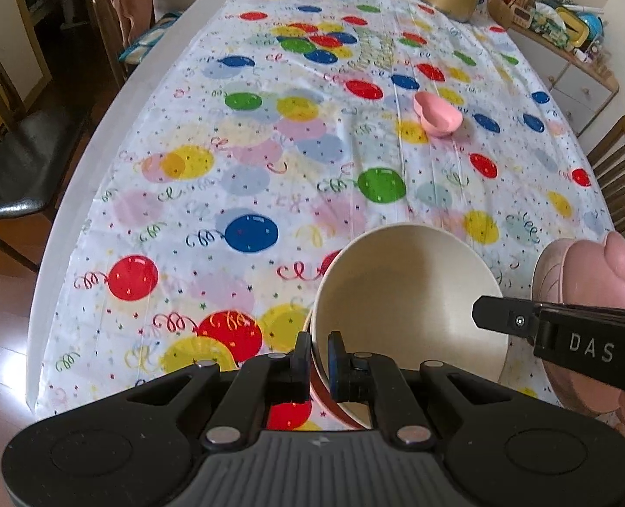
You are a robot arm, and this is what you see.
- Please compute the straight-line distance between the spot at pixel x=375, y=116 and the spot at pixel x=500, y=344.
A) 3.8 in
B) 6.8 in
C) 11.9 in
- C
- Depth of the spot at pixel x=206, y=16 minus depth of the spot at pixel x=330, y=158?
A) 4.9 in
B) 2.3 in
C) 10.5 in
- A
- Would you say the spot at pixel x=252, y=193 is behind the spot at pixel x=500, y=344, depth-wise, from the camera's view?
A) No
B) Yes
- B
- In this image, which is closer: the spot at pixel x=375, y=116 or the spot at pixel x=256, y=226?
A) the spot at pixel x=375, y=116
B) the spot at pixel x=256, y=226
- B
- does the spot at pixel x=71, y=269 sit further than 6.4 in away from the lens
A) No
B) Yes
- B
